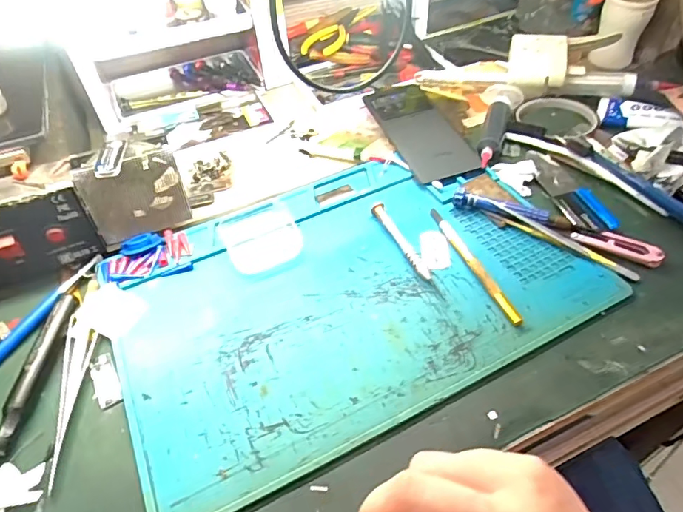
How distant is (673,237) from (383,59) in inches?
15.20

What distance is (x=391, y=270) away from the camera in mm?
413

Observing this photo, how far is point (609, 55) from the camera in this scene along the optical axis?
2.027 feet

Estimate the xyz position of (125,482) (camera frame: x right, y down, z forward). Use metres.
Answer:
(-0.137, 0.143, 0.311)

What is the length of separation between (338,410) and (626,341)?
0.212m

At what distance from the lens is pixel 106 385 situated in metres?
0.357

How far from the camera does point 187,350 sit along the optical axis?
371mm

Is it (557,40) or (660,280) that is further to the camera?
(557,40)

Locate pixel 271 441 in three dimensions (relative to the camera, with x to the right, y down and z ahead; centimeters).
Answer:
(-4.6, 12.1, 32.3)

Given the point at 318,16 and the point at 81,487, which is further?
the point at 318,16

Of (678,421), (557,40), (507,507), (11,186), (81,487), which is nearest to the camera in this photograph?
(507,507)

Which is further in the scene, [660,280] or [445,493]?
[660,280]

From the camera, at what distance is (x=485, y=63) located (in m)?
0.599

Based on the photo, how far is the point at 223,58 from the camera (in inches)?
26.33

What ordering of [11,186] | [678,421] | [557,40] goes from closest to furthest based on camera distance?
1. [11,186]
2. [557,40]
3. [678,421]

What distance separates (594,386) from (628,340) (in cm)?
4.9

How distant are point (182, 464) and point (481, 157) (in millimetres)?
382

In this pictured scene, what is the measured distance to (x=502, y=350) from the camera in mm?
359

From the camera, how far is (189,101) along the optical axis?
59.0 centimetres

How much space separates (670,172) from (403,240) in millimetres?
257

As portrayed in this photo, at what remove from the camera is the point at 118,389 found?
355mm

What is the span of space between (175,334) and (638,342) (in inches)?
13.59

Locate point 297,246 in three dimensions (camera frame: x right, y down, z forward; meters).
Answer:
(-0.039, -0.008, 0.426)
